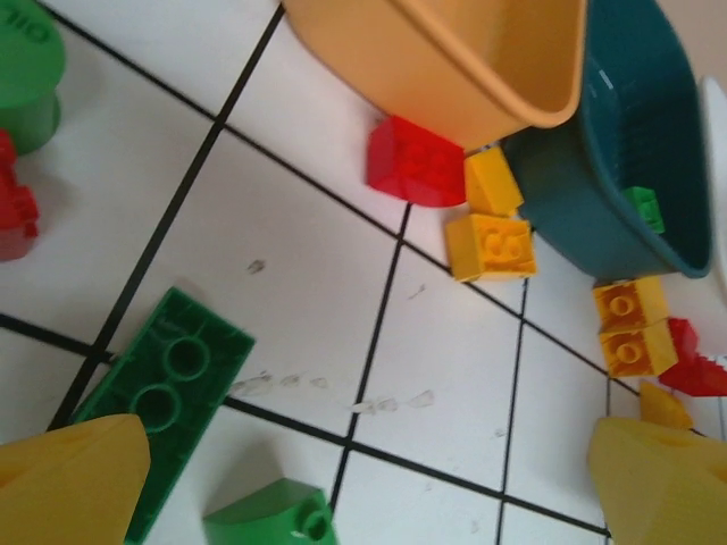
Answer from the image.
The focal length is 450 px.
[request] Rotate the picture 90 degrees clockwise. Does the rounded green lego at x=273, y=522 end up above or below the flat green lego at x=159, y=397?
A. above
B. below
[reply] B
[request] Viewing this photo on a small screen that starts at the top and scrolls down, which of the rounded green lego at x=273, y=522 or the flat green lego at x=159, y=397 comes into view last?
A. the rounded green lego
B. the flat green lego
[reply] A
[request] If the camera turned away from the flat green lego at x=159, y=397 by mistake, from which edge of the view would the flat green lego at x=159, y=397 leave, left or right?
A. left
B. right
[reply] A
